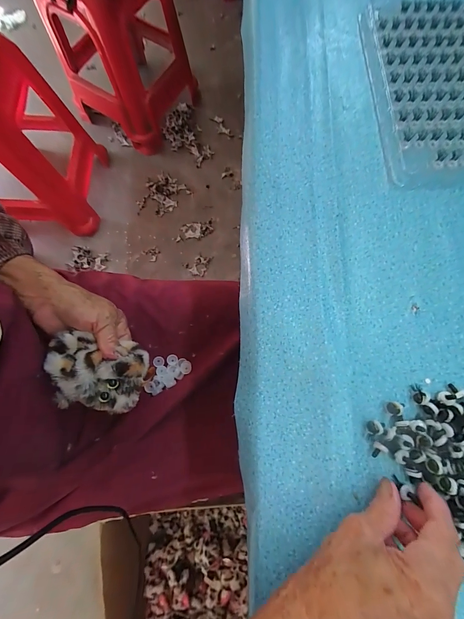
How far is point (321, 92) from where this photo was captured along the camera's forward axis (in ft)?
1.14

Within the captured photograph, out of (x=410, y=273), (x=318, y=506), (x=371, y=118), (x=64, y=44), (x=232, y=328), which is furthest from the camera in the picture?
(x=64, y=44)

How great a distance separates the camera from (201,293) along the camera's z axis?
17.96 inches

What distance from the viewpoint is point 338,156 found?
1.080 feet

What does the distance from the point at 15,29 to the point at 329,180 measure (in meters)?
1.99

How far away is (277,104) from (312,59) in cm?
8.4

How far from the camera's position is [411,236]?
30.9cm

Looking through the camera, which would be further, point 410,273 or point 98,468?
point 98,468

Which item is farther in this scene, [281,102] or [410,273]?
[281,102]

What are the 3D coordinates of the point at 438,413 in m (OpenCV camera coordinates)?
(0.194, 0.099, 0.262)

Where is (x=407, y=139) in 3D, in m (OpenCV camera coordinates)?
(0.204, -0.196, 0.327)

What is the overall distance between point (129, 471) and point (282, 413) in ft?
0.81

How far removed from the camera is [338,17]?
374 millimetres

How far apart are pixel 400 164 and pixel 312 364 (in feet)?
0.83

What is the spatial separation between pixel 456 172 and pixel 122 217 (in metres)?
1.11

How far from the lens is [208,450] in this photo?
0.39 meters

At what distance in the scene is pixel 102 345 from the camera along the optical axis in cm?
31.0

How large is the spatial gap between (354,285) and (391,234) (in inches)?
2.96

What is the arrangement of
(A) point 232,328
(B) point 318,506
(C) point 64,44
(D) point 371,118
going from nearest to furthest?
(B) point 318,506, (D) point 371,118, (A) point 232,328, (C) point 64,44

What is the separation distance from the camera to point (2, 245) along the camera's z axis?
12.10 inches

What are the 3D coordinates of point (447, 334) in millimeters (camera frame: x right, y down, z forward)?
(221, 27, 286)

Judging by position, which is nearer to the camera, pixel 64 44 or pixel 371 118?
pixel 371 118

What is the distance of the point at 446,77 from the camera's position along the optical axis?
1.131 ft
